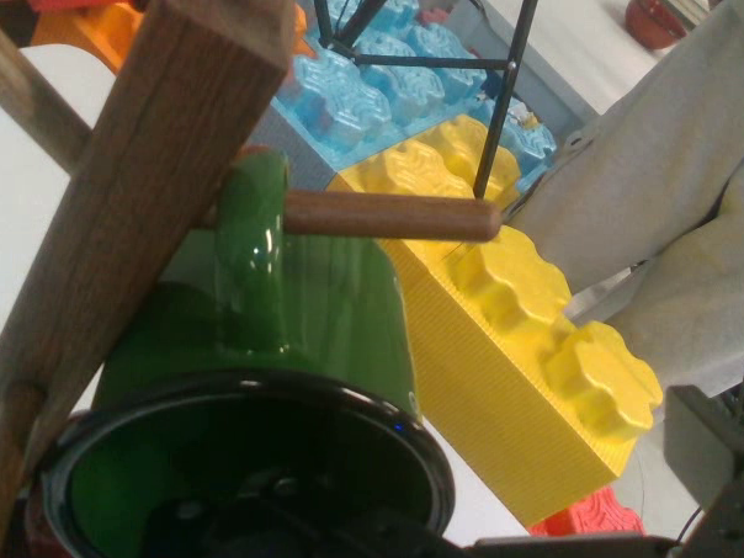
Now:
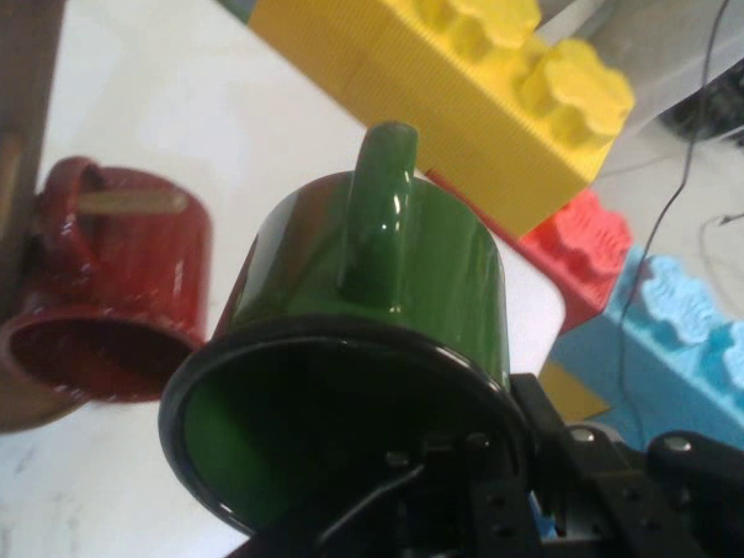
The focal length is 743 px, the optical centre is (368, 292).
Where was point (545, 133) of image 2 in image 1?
[570, 415]
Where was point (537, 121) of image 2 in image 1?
[563, 401]
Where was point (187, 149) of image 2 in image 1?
hidden
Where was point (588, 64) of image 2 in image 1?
[616, 351]
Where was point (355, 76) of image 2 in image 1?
hidden
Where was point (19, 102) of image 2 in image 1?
[62, 354]
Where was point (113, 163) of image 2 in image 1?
hidden
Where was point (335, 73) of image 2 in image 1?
hidden
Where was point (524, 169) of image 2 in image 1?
[544, 449]
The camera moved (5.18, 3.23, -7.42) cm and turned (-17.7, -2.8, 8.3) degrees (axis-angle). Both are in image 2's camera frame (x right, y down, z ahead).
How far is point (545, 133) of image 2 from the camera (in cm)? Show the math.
In image 1: (570, 415)
Lens distortion: small
Corrected for the turn = (570, 415) rotated by (17.7, 2.8, -8.3) degrees = (610, 151)
Shift in x = 610 - 545 = 65 px
Pixels from centre = 610 - 368 = 242 px
Depth = (focal length · move right - pixels from centre · move ahead) / shift = (743 · 5.18 - 242 · (-7.42)) / 65 = (3848.74 - (-1795.64)) / 65 = 5644.38 / 65 = 86.8 cm
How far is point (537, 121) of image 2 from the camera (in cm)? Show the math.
In image 1: (563, 401)
Lens distortion: small
Corrected for the turn = (563, 401) rotated by (17.7, 2.8, -8.3) degrees = (602, 137)
Shift in x = 602 - 537 = 65 px
Pixels from centre = 602 - 368 = 234 px
Depth = (focal length · move right - pixels from centre · move ahead) / shift = (743 · 5.18 - 234 · (-7.42)) / 65 = (3848.74 - (-1736.28)) / 65 = 5585.02 / 65 = 85.9 cm
